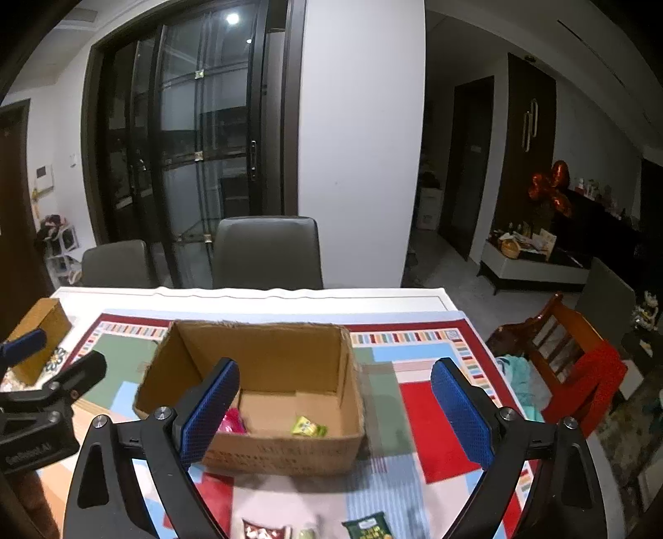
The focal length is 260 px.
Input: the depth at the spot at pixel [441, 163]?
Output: About 2955 mm.
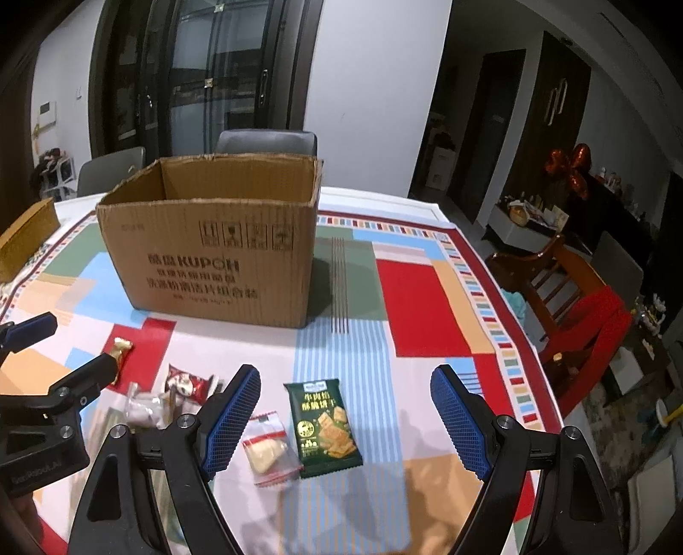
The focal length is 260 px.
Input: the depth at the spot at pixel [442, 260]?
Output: About 446 mm.
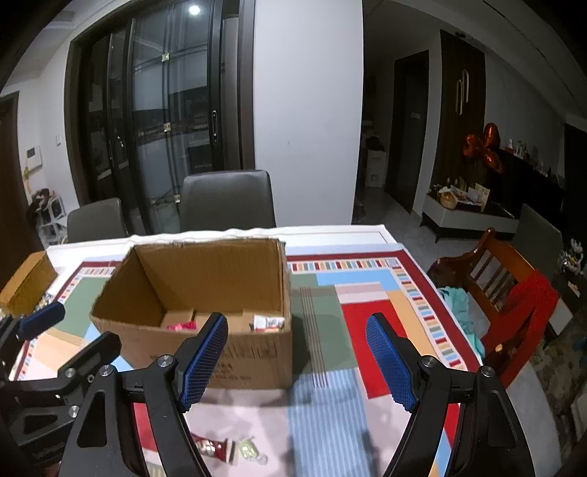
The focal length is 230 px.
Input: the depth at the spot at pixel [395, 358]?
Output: About 78 mm.
